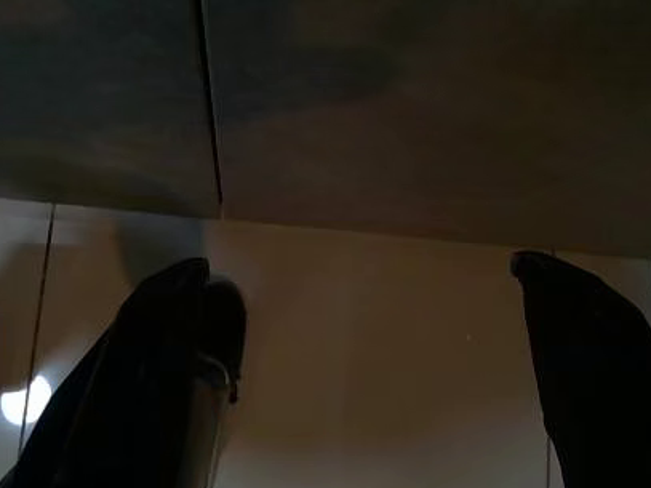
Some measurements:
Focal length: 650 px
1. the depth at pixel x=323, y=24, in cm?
about 16.4 centimetres
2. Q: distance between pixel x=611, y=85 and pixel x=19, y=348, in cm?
about 64.0 centimetres
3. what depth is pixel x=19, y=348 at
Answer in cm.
about 66.6 centimetres
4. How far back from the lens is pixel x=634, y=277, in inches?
about 29.9 inches
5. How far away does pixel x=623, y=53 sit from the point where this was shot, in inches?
about 6.7 inches
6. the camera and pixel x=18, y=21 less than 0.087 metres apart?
no
